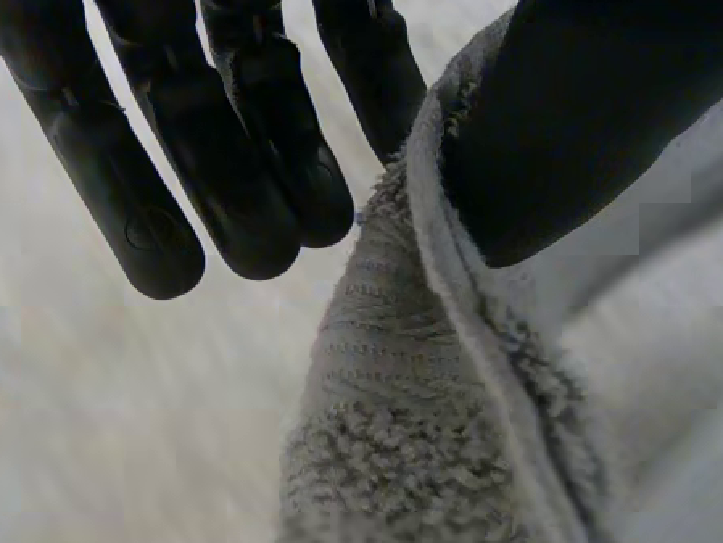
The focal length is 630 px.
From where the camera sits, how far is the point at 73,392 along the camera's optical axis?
50.1cm

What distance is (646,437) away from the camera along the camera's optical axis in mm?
583

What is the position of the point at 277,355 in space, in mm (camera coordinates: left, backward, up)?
(72, -540, -72)

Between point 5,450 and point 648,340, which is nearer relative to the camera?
point 5,450

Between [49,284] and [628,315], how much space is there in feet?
1.73

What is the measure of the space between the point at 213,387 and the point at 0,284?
19.7 centimetres

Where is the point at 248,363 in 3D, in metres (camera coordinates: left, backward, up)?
(0.096, -0.534, -0.078)

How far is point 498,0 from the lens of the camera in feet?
2.22

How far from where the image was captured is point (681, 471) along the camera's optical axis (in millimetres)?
581

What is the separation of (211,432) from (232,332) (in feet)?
0.28

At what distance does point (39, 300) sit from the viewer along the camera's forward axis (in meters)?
0.52

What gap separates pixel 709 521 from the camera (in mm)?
494

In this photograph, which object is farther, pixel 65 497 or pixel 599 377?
pixel 599 377

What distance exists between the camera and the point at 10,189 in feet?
1.75

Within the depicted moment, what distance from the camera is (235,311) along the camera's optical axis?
0.54 metres

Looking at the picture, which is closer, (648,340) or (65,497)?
(65,497)

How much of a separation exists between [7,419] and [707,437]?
614 mm

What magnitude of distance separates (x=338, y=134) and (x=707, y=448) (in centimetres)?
45.0

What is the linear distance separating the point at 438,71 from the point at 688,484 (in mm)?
449

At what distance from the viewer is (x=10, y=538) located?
466 millimetres

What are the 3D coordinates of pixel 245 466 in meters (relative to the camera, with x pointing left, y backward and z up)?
(0.096, -0.512, -0.160)
